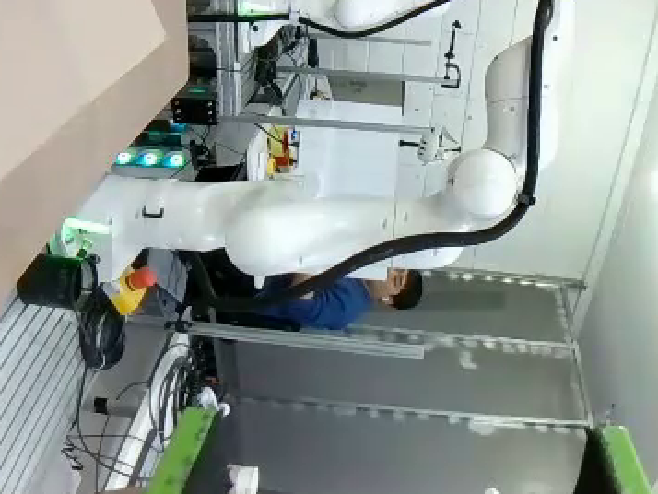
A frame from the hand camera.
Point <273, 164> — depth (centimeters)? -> Approximately 230.2cm.
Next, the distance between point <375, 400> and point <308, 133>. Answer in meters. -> Approximately 1.628m.
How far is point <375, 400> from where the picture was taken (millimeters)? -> Approximately 3289mm.
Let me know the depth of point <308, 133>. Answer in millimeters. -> Approximately 2170mm.
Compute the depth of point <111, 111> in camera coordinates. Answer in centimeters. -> Approximately 86.9cm.
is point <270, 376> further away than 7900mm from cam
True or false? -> False.
